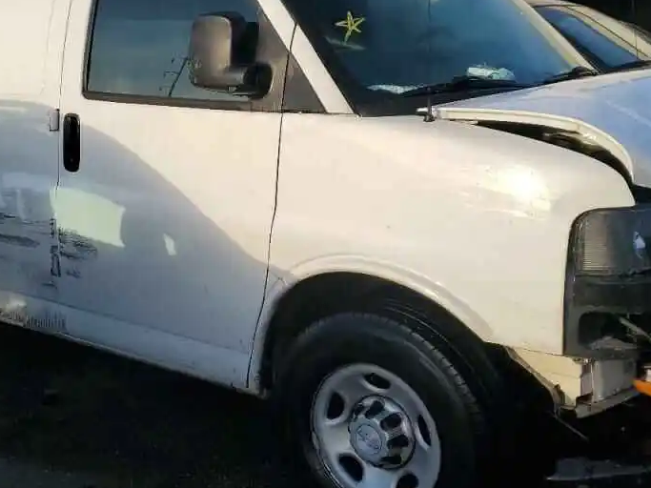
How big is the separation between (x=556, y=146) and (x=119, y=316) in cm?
194

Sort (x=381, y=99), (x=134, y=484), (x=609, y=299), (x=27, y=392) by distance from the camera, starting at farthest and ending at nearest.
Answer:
(x=27, y=392) > (x=134, y=484) > (x=381, y=99) > (x=609, y=299)

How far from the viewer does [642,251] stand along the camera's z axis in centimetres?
281

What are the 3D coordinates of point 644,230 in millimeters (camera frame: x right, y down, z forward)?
(904, -41, 2825)

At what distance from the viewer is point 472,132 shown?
3.01 meters

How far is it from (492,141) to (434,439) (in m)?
0.95

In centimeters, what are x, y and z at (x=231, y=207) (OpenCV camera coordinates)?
(-34, -13, 355)

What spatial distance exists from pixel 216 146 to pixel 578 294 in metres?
1.44

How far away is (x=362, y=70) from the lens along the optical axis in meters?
3.39

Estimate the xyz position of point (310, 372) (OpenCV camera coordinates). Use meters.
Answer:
(-0.05, 0.44, 3.35)

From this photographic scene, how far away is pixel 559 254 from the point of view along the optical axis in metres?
2.80

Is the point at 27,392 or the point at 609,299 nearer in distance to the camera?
the point at 609,299

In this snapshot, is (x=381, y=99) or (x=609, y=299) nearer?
(x=609, y=299)

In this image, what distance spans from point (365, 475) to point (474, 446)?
1.64 ft

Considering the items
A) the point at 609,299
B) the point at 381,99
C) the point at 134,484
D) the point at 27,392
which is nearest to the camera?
the point at 609,299

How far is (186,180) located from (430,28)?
1087mm

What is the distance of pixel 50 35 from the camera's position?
4.11m

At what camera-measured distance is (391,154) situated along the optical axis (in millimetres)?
3098

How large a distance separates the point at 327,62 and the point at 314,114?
0.63 feet

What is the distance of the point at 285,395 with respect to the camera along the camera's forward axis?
3440 millimetres

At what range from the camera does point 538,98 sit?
10.3 feet

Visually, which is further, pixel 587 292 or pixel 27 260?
pixel 27 260

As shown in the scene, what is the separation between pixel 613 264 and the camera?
278 centimetres
